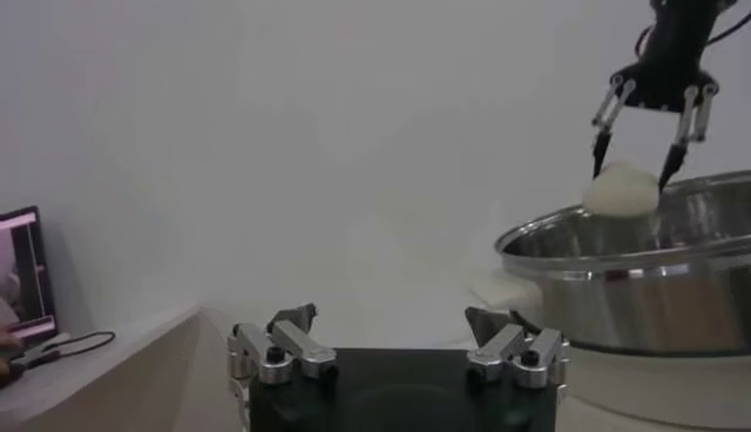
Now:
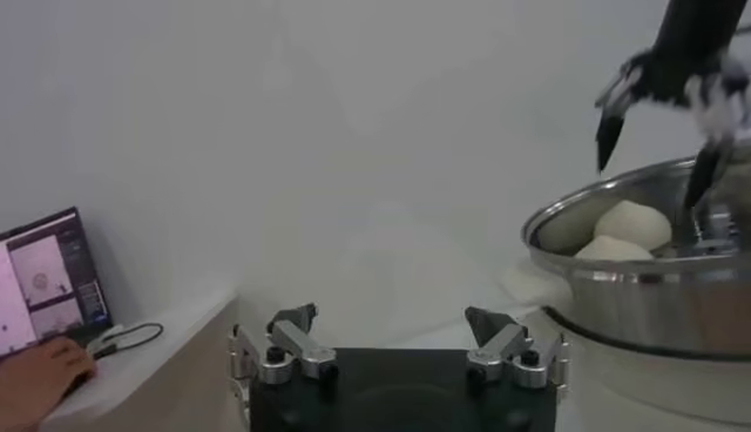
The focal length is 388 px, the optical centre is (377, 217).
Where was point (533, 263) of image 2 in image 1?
[504, 271]
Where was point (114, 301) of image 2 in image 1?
[64, 311]
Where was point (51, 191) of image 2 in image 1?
[12, 188]
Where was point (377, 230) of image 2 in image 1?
[351, 251]
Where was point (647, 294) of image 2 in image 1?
[613, 291]
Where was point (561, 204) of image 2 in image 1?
[534, 225]
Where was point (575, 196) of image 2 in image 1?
[547, 219]
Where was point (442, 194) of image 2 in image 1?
[418, 218]
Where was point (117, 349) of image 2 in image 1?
[60, 355]
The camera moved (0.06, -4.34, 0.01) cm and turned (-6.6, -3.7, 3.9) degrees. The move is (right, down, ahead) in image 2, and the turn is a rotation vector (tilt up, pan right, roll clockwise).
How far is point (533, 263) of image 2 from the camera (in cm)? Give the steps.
Same point in image 1: (504, 271)
Lens distortion: small
Corrected for the turn = (504, 271) rotated by (6.6, 3.7, -3.9) degrees = (533, 217)
Disparity in y = 217 - 263 = -46 px
Pixels from centre = 217 - 217 = 0 px
Depth = (focal length * move down - pixels from centre * move ahead) / disparity = (388 * (-4.34) - 0 * 0.01) / (-46) = (-1683.92 - 0) / (-46) = -1683.92 / (-46) = 36.6 cm
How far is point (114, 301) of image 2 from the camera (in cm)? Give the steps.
Same point in image 1: (64, 311)
Lens distortion: small
Corrected for the turn = (64, 311) rotated by (6.6, 3.7, -3.9) degrees = (115, 280)
Disparity in y = 280 - 301 = -21 px
Pixels from centre = 280 - 217 = 63 px
Depth = (focal length * move down - pixels from centre * move ahead) / disparity = (388 * (-4.34) - 63 * 0.01) / (-21) = (-1683.92 - 0.63) / (-21) = -1684.55 / (-21) = 80.2 cm
